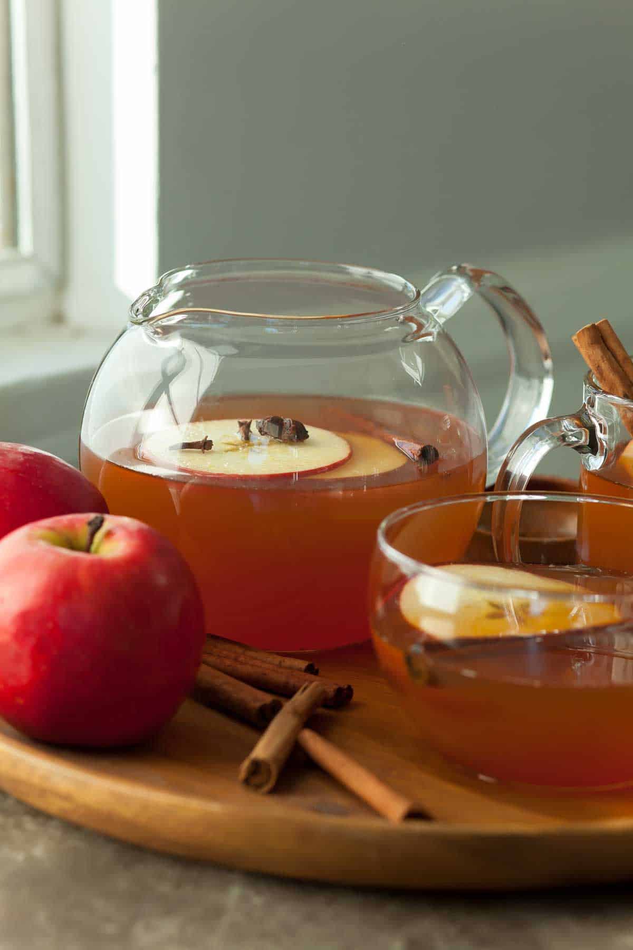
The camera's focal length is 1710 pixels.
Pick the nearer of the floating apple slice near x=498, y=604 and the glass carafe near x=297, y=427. The floating apple slice, I think.
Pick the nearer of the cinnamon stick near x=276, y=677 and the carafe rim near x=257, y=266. The cinnamon stick, I think.
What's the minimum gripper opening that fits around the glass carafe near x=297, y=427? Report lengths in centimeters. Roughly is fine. roughly 17 centimeters
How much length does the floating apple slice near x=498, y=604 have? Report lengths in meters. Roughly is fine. 0.07 meters end to end.
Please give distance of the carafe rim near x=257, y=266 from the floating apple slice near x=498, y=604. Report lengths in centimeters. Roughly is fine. Roughly 24 centimeters in a straight line.
